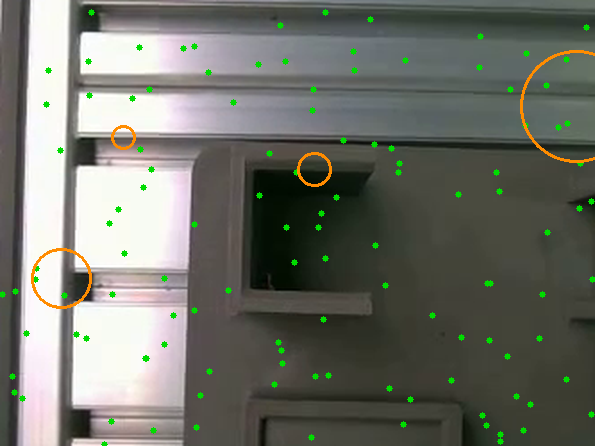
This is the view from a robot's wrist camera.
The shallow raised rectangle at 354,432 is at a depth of 19 cm.
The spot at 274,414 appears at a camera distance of 19 cm.
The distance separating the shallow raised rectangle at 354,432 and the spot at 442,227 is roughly 6 cm.
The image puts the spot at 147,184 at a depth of 21 cm.
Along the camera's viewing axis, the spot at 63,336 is 21 cm out.
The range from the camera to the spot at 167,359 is 21 cm.
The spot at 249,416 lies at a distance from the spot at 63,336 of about 6 cm.
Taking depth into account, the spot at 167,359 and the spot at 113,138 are 7 cm apart.
